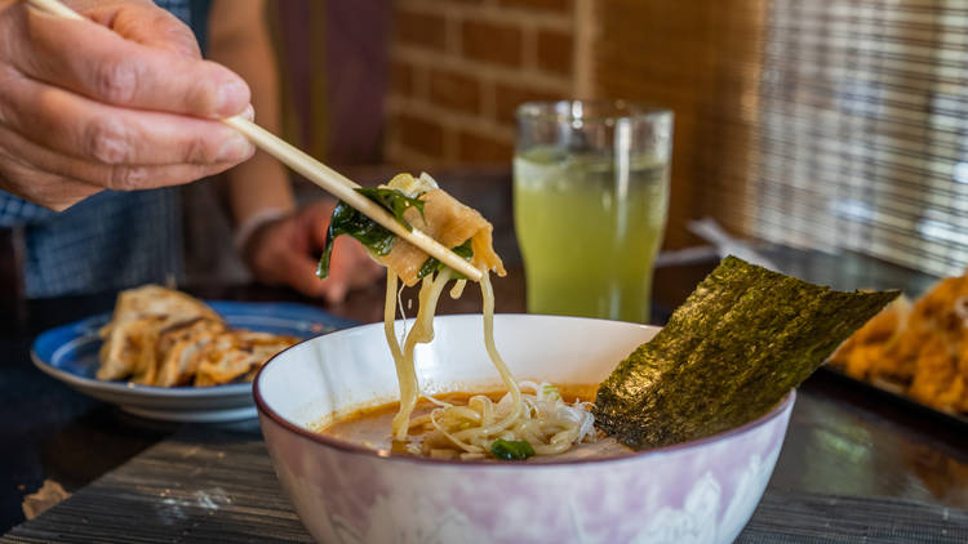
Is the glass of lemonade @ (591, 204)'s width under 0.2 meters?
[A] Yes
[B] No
A

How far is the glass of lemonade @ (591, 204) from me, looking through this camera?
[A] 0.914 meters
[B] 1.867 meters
A

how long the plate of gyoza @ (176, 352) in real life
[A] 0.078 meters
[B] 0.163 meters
B

